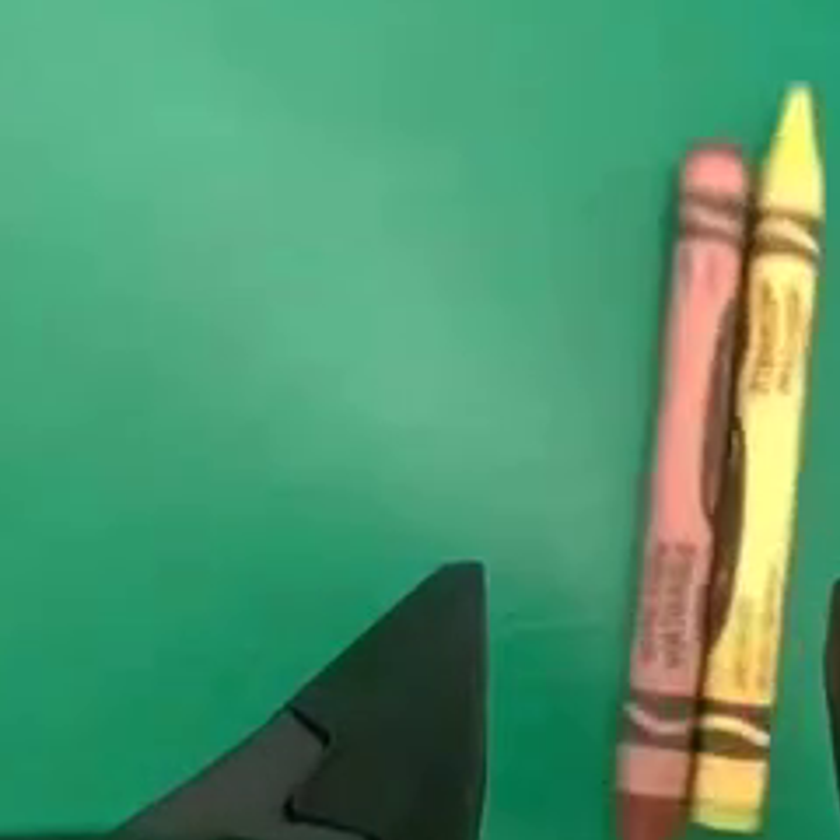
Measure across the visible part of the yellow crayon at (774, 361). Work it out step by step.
Real size ≈ 8.3 cm
Endpoints: (727, 832), (803, 86)
Apparent size = √((803 - 727)² + (832 - 86)²) = 750 px
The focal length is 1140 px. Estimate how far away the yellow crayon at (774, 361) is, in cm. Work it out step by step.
Distance = focal length · real size / apparent size = 1140 · 8.3 / 750 = 12.6 cm
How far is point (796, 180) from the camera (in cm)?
12.9
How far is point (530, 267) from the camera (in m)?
0.13
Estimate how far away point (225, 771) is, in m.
0.07
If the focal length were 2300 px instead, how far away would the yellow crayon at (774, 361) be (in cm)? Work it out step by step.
Distance = focal length · real size / apparent size = 2300 · 8.3 / 750 = 25.5 cm
